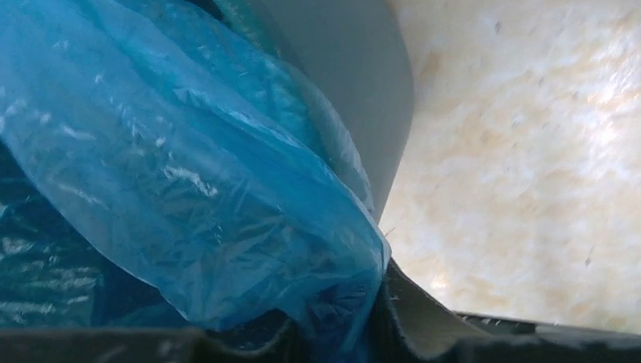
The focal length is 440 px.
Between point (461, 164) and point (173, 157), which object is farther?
point (461, 164)

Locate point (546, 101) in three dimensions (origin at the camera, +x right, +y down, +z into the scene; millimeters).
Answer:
(185, -66, 340)

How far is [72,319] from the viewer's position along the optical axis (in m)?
0.22

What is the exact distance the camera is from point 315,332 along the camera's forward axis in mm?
98

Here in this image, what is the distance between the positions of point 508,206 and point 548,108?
3.94 inches

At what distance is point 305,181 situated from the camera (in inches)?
4.18

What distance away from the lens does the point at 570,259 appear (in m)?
0.40

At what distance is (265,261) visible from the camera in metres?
0.10

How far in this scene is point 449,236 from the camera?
1.424 ft

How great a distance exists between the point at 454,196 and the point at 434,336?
36.3 cm

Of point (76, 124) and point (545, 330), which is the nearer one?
point (76, 124)

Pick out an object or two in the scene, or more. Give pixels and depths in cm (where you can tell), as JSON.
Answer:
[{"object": "bag", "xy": [173, 187], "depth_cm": 11.3}, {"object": "bin", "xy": [354, 46]}]

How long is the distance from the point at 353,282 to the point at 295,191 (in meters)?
0.03

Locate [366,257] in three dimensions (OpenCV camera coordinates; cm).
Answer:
(1.1, 1.8, 10.0)

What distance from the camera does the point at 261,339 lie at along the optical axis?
0.223 ft

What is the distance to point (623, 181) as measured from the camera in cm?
34.7

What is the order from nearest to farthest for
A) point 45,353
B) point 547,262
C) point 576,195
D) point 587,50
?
point 45,353 < point 587,50 < point 576,195 < point 547,262

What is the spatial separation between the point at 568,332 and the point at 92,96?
48.7 centimetres
